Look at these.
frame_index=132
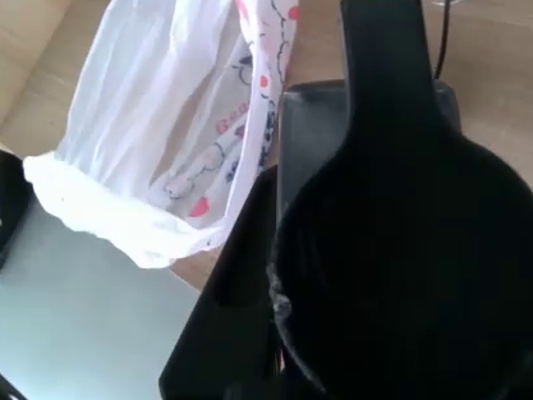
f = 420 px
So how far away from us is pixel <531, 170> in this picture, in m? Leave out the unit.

0.272

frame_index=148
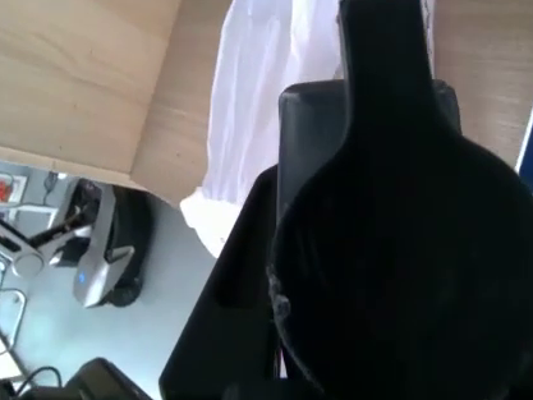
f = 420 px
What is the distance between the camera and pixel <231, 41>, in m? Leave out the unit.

0.420

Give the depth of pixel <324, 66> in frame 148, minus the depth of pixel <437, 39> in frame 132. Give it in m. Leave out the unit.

0.086

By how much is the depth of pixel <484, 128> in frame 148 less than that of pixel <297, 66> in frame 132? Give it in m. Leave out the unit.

0.112

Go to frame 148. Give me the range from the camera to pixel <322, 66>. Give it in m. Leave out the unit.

0.425

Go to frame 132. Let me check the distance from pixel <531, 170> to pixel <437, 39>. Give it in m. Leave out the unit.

0.139

